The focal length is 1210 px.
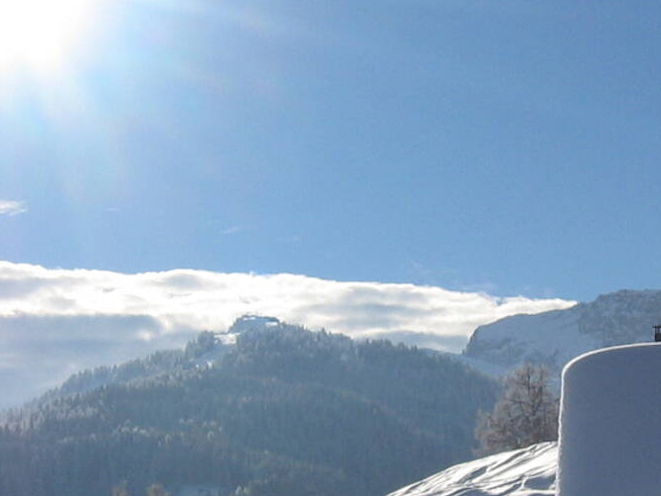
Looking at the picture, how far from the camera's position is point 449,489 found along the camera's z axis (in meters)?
42.1

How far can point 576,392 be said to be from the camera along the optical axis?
14.9 m

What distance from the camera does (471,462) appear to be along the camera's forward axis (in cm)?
4775

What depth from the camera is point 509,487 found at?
39.9m
